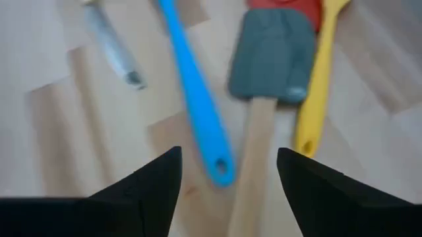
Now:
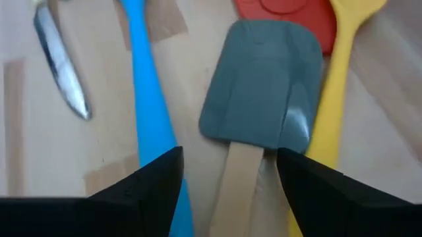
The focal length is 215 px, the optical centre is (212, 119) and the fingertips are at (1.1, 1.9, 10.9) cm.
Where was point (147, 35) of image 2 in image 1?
[181, 25]
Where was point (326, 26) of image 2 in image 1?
[315, 10]
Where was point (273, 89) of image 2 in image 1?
[279, 59]
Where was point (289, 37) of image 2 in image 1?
[288, 21]
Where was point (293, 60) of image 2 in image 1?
[292, 38]
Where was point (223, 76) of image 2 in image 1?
[242, 52]
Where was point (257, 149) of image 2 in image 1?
[272, 100]
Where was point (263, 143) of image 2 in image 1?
[276, 95]
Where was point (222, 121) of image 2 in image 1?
[245, 83]
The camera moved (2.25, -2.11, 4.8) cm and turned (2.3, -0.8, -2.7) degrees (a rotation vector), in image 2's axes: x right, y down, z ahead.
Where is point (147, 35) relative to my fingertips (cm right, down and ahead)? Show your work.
Same point in image 1: (181, 25)
Lens distortion: small
Corrected for the turn = (181, 25) rotated by (-2.3, 0.8, 2.7) degrees = (189, 34)
Parallax in x = 189 - 147 = 42 px
Pixels from centre = 189 - 212 = -23 px
Depth = (focal length * move right - pixels from centre * move ahead) / parallax = (215 * 2.25 - (-23) * 4.8) / 42 = (483.75 - (-110.4)) / 42 = 594.15 / 42 = 14.1 cm
Right of the camera = (x - centre x) * depth / focal length = (147 - 212) * 14.1 / 215 = -4.3 cm
Down from the camera = (y - centre y) * depth / focal length = (35 - 119) * 14.1 / 215 = -5.5 cm
From the fingertips = (right, down, depth) - fingertips = (-4.3, -5.5, 14.1) - (1.1, 1.9, 10.9) = (-5.4, -7.4, 3.2) cm
Would the fingertips close on that exact spot? no
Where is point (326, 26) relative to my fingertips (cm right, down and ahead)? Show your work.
Same point in image 1: (315, 10)
Lens distortion: small
Corrected for the turn = (315, 10) rotated by (-2.3, 0.8, 2.7) degrees = (322, 25)
Parallax in x = 322 - 326 = -4 px, too small to triangulate
Estimated depth ≈ 13.5 cm
Right of the camera ≈ 7.3 cm
Down from the camera ≈ -6.0 cm
From the fingertips = (right, down, depth) - fingertips = (7.3, -6.0, 13.5) - (1.1, 1.9, 10.9) = (6.2, -7.9, 2.6) cm
Would the fingertips close on that exact spot? no
